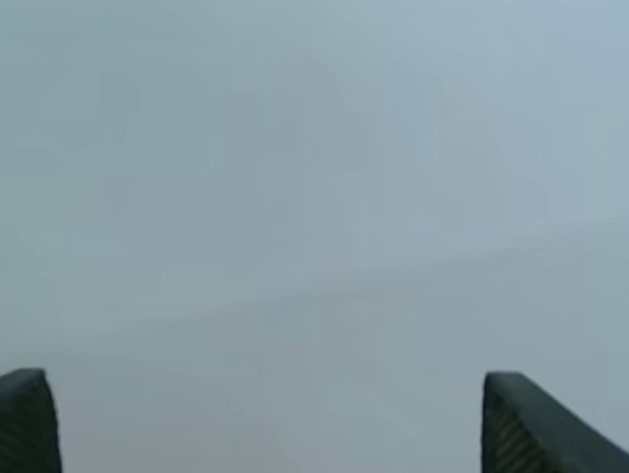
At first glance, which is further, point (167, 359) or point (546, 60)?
point (167, 359)

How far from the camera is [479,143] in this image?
31.5cm

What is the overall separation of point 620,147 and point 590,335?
97 millimetres

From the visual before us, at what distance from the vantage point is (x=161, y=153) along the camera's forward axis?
34.2 cm

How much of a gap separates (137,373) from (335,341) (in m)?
0.108

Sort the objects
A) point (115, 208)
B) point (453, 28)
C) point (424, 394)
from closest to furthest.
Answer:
1. point (453, 28)
2. point (115, 208)
3. point (424, 394)

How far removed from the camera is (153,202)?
0.356 meters

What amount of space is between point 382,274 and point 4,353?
8.17 inches

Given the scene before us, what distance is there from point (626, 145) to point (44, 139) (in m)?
0.251

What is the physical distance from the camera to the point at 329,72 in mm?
309

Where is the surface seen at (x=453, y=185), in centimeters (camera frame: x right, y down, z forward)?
(6.0, -2.2, 32.7)

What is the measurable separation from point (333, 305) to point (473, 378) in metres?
0.080

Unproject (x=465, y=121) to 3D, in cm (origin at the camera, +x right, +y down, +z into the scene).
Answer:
(6.2, -4.7, 31.1)

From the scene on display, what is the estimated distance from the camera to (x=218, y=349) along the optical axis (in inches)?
15.49

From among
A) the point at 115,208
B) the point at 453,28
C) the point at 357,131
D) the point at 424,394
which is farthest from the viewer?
the point at 424,394

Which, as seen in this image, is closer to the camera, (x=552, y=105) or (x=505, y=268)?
(x=552, y=105)

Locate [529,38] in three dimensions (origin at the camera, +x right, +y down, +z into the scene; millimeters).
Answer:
(83, -77, 289)

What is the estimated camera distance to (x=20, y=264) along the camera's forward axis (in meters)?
0.385

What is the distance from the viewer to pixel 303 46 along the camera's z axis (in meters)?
0.305

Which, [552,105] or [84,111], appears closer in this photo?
[552,105]

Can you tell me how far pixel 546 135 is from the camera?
12.14 inches

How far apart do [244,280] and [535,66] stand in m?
0.167

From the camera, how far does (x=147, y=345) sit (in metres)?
0.399
